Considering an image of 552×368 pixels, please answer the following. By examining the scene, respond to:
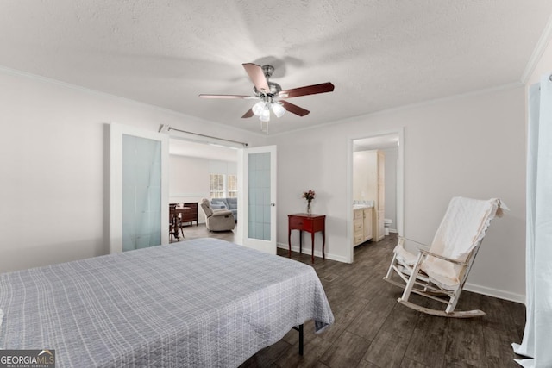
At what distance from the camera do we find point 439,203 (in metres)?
2.98

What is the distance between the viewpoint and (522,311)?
230 cm

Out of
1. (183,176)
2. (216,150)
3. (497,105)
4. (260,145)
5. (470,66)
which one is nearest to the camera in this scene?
(470,66)

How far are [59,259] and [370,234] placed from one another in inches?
212

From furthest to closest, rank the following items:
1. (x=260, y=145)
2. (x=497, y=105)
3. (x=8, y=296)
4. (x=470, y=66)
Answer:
(x=260, y=145), (x=497, y=105), (x=470, y=66), (x=8, y=296)

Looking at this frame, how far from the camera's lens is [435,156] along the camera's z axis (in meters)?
3.01

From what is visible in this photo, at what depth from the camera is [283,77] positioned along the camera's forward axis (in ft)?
7.70

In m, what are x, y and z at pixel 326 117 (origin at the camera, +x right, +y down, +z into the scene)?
(0.84, -1.10, 3.75)

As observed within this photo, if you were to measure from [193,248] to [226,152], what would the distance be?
517 centimetres

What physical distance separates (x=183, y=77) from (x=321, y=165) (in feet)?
8.80

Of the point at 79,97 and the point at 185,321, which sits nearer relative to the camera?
the point at 185,321

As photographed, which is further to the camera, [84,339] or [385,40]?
[385,40]

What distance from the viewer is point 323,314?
1680mm

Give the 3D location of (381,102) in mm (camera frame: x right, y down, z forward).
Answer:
(1429, -1108, 3066)

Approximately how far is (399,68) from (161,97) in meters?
2.79

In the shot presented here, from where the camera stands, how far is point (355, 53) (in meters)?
1.96

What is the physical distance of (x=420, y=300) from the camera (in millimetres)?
2557

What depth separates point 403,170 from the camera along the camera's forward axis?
3234mm

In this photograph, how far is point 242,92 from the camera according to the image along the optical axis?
2.75 meters

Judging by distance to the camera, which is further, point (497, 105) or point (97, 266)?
point (497, 105)

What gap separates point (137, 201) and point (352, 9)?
311 cm

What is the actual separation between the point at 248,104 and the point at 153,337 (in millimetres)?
2852

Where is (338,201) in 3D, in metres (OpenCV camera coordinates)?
(1.10, 0.30, 3.99)
